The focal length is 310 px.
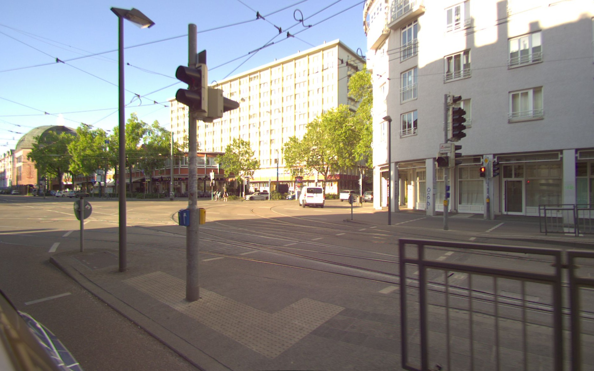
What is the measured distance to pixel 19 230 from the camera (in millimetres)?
14205

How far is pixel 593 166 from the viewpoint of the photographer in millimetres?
16113

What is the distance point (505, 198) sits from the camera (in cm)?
1855

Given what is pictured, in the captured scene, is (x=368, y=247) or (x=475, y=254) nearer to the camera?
(x=475, y=254)

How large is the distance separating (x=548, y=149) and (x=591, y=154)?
1529mm

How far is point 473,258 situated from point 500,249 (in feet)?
5.78

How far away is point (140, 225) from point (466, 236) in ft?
53.3

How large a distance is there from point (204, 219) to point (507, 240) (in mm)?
18337

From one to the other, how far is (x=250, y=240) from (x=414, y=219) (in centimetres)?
1649

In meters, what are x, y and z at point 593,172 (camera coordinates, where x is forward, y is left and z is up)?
(16.11, -15.73, 0.61)

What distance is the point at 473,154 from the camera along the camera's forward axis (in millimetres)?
17073

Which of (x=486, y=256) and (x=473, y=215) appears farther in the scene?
(x=473, y=215)

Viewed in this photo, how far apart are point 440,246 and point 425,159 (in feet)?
34.6

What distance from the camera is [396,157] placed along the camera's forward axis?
21.1 metres

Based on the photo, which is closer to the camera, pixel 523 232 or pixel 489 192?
pixel 523 232

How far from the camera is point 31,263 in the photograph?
699 centimetres

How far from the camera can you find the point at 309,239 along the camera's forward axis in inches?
450

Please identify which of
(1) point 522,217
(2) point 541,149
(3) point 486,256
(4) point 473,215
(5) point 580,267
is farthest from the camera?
(4) point 473,215

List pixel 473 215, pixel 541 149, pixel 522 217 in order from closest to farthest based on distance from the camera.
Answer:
1. pixel 541 149
2. pixel 522 217
3. pixel 473 215

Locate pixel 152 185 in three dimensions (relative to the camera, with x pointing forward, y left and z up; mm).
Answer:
(60871, 27513, -305)

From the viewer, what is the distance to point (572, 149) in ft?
47.2

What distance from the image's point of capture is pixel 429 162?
61.7 feet

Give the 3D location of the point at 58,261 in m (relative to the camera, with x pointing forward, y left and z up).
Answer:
(7.25, 5.50, -1.75)
